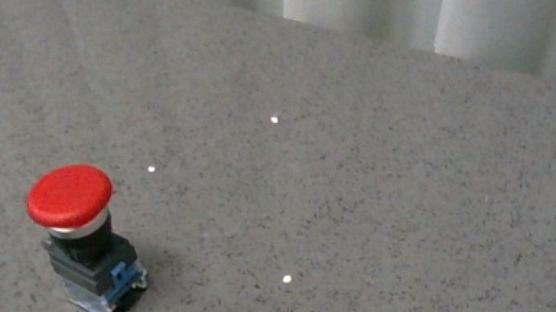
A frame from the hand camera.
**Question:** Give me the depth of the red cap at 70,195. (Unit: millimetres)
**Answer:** 250

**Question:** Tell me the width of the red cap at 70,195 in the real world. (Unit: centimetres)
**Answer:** 3.6

